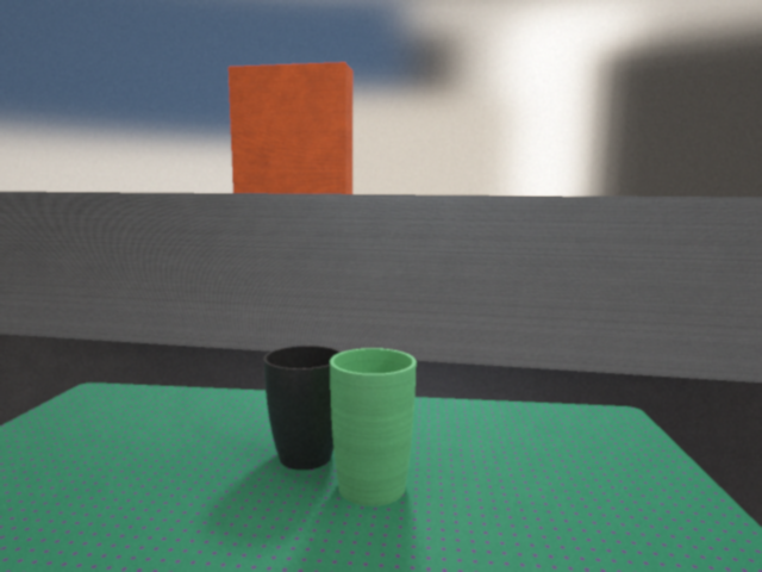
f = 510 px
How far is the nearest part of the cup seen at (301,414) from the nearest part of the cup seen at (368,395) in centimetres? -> 1
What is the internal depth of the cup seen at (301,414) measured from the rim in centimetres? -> 8
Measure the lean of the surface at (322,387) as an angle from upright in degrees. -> 2
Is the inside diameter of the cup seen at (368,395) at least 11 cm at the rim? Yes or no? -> No
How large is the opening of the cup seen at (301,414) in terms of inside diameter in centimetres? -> 6
